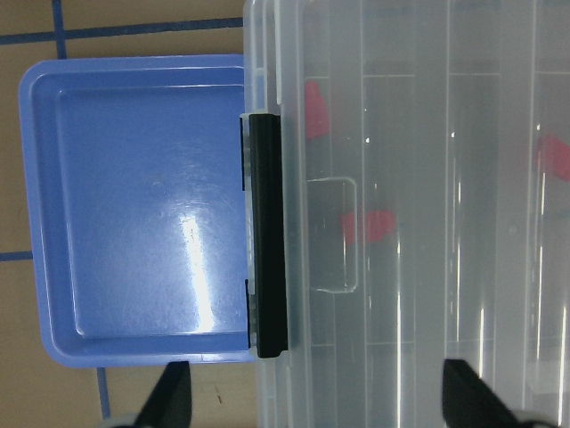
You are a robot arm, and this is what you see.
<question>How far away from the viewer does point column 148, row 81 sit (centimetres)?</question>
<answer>44.8</answer>
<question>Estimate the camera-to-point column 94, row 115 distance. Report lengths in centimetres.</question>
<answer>45.8</answer>
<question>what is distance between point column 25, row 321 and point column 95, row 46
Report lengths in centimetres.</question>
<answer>32.7</answer>
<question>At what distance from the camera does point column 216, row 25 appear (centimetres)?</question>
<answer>45.4</answer>
